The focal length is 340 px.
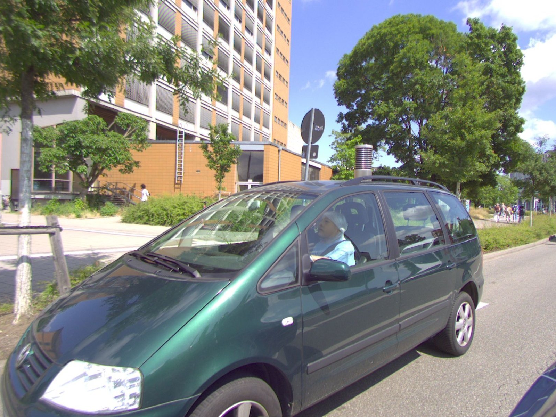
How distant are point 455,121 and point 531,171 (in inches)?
421

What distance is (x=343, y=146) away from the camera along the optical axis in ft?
73.9

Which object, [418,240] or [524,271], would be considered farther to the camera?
[524,271]

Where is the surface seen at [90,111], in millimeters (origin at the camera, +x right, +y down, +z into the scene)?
(-2677, -1328, 4882)

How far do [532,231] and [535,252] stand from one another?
4650 millimetres

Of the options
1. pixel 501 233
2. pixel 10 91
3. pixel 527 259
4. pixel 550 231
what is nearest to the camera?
pixel 10 91

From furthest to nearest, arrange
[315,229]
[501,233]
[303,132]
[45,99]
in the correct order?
[501,233] → [303,132] → [45,99] → [315,229]

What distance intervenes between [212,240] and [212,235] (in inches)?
3.6

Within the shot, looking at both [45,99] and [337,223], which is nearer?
[337,223]

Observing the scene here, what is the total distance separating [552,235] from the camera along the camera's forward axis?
60.4 feet

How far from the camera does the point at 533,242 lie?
14.4 m

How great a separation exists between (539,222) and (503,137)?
1447 centimetres

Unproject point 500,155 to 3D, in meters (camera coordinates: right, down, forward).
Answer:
(21.01, -4.78, 32.71)

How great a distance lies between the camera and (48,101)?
15.4ft

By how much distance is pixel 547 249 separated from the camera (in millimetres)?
12977

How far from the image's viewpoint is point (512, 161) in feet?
103

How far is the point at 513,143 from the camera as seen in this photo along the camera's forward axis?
30.2 meters

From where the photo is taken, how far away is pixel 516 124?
93.7 ft

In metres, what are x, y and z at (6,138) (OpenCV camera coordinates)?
(-19.78, -4.91, 24.85)

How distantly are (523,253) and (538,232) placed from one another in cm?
696

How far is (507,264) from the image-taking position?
9.29 metres

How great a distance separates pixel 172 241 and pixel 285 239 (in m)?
1.30
